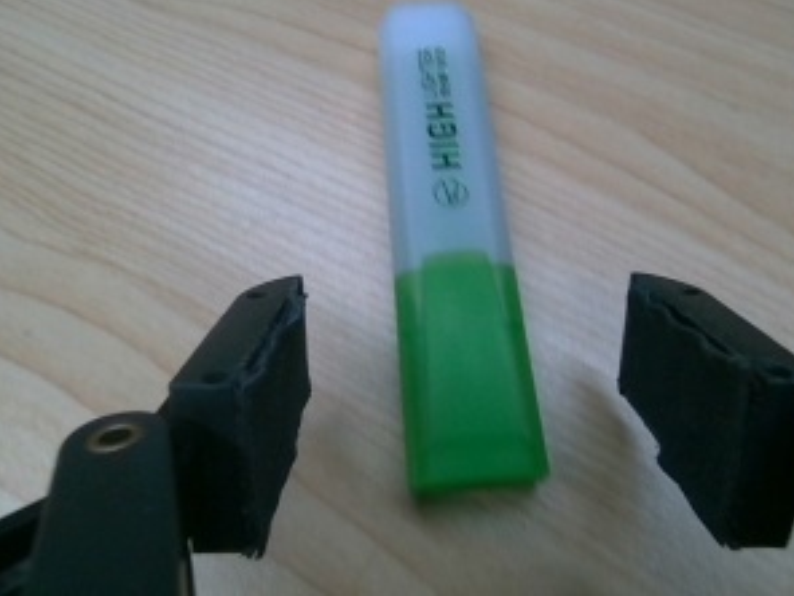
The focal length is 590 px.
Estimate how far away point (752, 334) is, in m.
0.07
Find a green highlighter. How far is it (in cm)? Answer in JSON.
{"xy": [473, 425], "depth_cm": 9.9}
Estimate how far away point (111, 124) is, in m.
0.15
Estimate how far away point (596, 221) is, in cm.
13.4
